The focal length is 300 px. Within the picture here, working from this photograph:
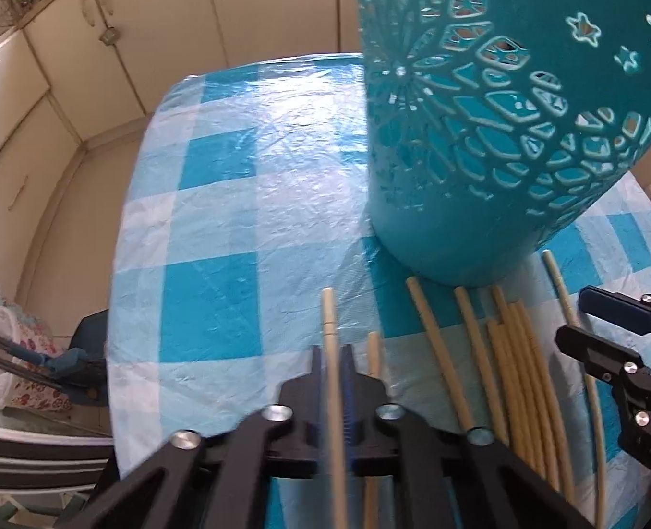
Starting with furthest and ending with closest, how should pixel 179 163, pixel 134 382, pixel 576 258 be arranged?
pixel 179 163
pixel 576 258
pixel 134 382

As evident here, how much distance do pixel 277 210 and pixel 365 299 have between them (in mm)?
71

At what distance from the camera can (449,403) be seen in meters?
0.113

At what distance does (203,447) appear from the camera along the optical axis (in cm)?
6.1

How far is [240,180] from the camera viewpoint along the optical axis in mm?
177

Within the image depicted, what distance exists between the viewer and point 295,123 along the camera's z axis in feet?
0.664

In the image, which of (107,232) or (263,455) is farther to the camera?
(107,232)

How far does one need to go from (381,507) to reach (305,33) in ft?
3.430

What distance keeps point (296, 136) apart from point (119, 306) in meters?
0.161

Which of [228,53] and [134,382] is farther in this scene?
[228,53]

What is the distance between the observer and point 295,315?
5.35 inches

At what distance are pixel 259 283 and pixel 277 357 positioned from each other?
38 mm

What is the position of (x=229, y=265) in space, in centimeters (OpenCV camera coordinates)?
(-5.0, 0.0, 14.9)

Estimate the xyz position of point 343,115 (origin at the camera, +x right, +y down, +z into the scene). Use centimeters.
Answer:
(1.4, -11.4, 20.6)

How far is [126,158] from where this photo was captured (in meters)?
0.866

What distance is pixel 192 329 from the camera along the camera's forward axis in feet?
0.435

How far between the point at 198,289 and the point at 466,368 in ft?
0.454

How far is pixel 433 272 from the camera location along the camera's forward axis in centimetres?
13.4

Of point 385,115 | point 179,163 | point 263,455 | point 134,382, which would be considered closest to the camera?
point 263,455

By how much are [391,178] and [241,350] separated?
0.099 metres

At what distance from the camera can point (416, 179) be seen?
9.5 cm

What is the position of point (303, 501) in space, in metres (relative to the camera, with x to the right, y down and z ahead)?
(-0.010, 0.099, 0.094)

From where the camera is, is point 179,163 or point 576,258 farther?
point 179,163
